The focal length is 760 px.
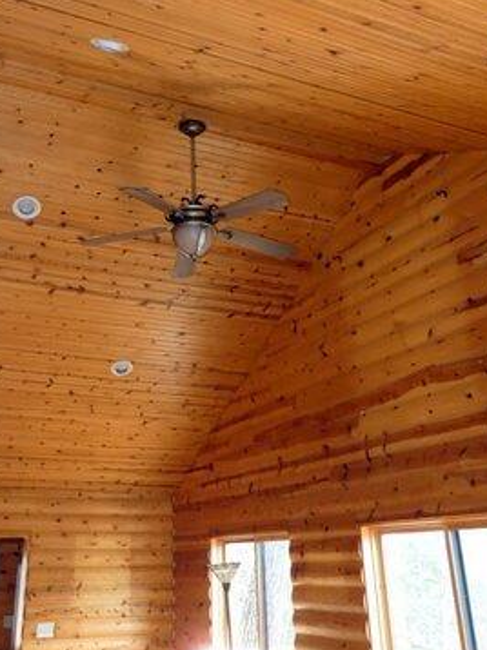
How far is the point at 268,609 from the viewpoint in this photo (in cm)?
700

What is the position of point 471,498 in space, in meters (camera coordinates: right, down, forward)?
(1.31, 0.99, 4.67)

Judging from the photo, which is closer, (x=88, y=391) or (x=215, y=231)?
(x=215, y=231)

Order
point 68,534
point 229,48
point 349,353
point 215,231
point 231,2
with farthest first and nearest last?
point 68,534
point 349,353
point 215,231
point 229,48
point 231,2

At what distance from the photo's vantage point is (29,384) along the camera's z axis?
665 centimetres

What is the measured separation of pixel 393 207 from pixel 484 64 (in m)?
2.50

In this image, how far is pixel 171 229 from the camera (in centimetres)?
421

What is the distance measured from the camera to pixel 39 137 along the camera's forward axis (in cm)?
469

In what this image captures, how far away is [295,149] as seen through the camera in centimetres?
517

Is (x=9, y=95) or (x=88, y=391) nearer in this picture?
(x=9, y=95)

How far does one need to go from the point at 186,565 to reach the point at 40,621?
1.53 metres

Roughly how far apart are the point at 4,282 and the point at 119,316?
103 centimetres

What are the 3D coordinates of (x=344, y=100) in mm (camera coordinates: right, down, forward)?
(527, -1171, 3891)

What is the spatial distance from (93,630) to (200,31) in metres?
6.57

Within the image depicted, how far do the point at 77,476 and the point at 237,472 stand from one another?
175 centimetres

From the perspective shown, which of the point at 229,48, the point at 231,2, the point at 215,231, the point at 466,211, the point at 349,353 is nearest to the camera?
the point at 231,2

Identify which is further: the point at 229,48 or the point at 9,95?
the point at 9,95

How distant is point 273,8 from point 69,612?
22.0ft

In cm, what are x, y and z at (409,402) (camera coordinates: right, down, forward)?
(110, 50, 524)

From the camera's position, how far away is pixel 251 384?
23.7 feet

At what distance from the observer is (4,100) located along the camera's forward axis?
4378 millimetres

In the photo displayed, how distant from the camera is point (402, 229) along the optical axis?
543 centimetres

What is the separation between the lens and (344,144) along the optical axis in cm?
507
